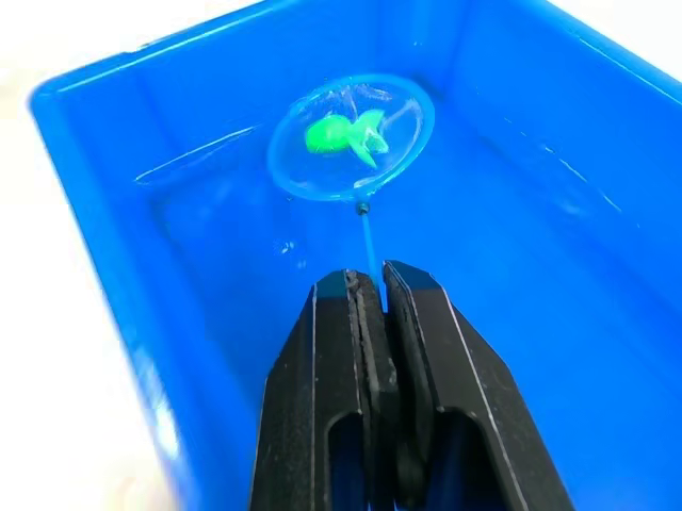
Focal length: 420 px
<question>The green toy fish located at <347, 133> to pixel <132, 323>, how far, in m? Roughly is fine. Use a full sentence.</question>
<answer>The distance separating the green toy fish located at <347, 133> and pixel <132, 323> is roughly 0.11 metres.</answer>
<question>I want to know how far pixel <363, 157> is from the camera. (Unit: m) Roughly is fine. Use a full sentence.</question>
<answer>Pixel <363, 157> has a depth from the camera of 0.17 metres.</answer>
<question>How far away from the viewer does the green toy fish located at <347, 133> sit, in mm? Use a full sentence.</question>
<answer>The depth of the green toy fish located at <347, 133> is 177 millimetres.</answer>
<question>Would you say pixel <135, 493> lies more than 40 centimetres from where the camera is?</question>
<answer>No</answer>
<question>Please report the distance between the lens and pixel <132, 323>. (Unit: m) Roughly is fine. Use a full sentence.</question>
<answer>Pixel <132, 323> appears at a camera distance of 0.11 metres.</answer>
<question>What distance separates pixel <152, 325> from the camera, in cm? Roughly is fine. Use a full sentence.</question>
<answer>From the lens, pixel <152, 325> is about 12 centimetres away.</answer>
